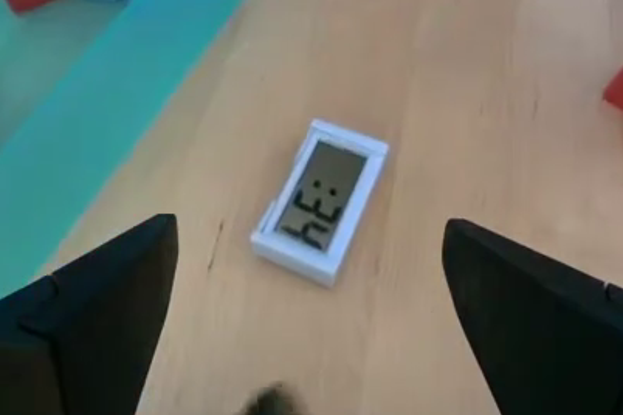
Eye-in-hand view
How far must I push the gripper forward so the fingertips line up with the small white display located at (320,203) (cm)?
8.7 cm

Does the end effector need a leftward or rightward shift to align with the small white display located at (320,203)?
right

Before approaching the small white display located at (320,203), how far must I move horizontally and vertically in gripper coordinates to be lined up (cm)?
1.3 cm to the right and 3.4 cm down

